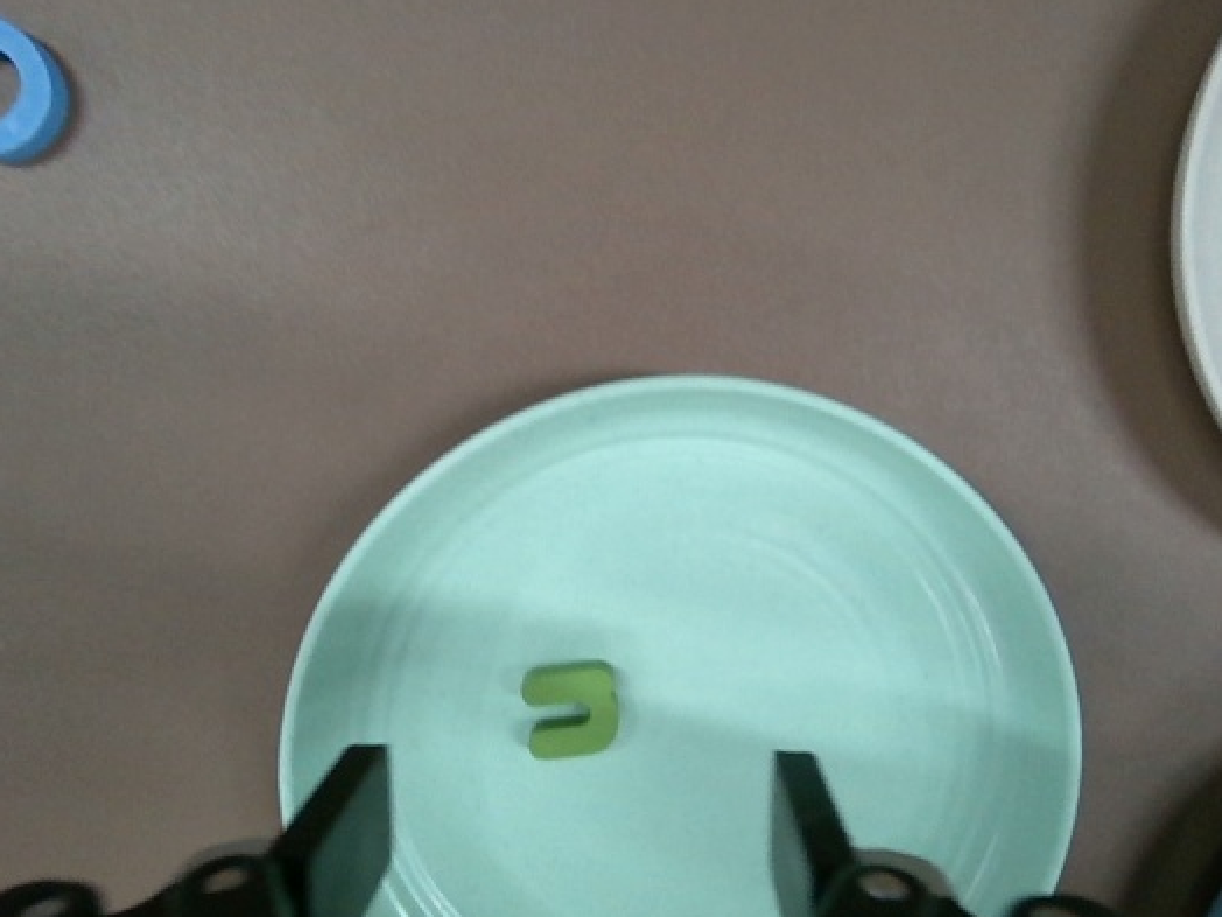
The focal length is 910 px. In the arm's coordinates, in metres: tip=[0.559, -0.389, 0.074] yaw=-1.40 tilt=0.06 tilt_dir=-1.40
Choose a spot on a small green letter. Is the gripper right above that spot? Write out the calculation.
Small green letter: pixel (602, 710)
Where the gripper would land: (582, 692)
Offset right in the picture ≈ 0.005 m
Offset up in the picture ≈ -0.005 m
Picture right, in the arm's axes = (cos(yaw), sin(yaw)) = (cos(-1.40), sin(-1.40)) = (0.170, -0.985)
Picture up, in the arm's axes = (-sin(yaw), cos(yaw)) = (0.985, 0.170)
Move = offset right × picture right + offset up × picture up = 0.005 × (0.170, -0.985) + (-0.005) × (0.985, 0.170) = (-0.004, -0.006) m
Target = tip + move = (0.559, -0.389) + (-0.004, -0.006) = (0.555, -0.395) m
Length of the move = √((-0.004)² + (-0.006)²) = 0.007 m
Lined up (within 0.02 m)? 0.007 < 0.02, so yes
